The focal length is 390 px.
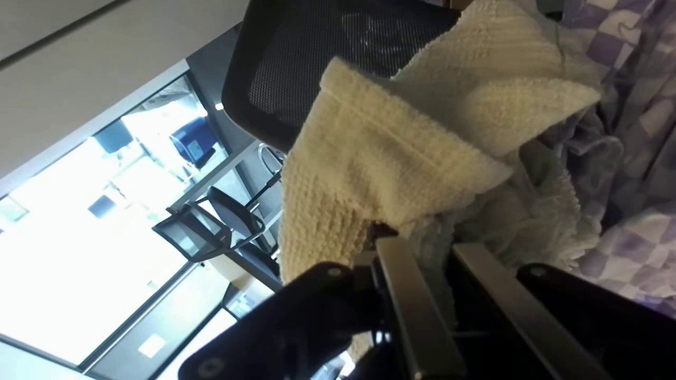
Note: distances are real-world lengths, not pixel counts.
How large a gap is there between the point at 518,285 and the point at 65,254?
3.970 meters

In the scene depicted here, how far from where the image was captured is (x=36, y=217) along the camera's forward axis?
118.25 inches

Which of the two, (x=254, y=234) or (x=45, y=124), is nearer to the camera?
(x=45, y=124)

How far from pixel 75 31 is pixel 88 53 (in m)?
0.030

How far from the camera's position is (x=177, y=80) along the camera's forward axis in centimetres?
333.5

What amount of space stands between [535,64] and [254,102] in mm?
353

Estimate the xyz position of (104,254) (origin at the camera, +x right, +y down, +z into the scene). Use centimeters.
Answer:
(-214.1, 57.2, 354.0)

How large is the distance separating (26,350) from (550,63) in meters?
4.223

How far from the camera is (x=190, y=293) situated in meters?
4.233

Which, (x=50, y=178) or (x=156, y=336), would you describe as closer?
(x=50, y=178)

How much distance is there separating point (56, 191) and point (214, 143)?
137.4 cm

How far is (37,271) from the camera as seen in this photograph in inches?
123.30

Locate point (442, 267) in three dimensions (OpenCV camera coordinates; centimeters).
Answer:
(3.7, 2.7, 13.9)

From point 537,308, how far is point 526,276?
0.087 feet

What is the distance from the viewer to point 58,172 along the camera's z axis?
9.957 feet

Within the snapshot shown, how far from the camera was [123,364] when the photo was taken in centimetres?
389.1

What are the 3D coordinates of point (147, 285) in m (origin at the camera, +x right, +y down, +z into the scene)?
(-1.977, 0.966, 3.987)

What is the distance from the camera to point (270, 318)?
9.5 centimetres

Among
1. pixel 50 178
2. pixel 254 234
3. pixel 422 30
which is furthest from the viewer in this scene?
pixel 50 178

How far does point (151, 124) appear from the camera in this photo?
138.07 inches

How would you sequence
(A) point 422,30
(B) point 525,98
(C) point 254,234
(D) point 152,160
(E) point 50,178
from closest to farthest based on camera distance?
(B) point 525,98 < (A) point 422,30 < (C) point 254,234 < (E) point 50,178 < (D) point 152,160

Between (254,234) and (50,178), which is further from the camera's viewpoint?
(50,178)

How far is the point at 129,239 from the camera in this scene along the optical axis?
12.092ft
